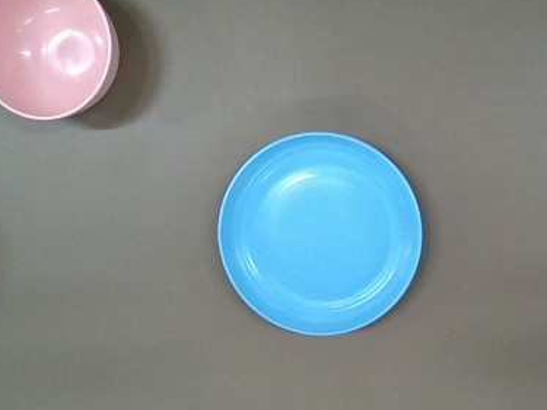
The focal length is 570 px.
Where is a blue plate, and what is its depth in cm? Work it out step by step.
Pixel: (320, 234)
Endpoints: (218, 234), (423, 234)
Span in pixels = 423 - 218 = 205 px
True span ~ 20.2 cm
Depth = focal length * true span / span in pixels = 570 * 20.2 / 205 = 56.2 cm
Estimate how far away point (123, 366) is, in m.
0.601
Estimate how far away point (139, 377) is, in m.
0.601
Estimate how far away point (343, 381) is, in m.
0.584
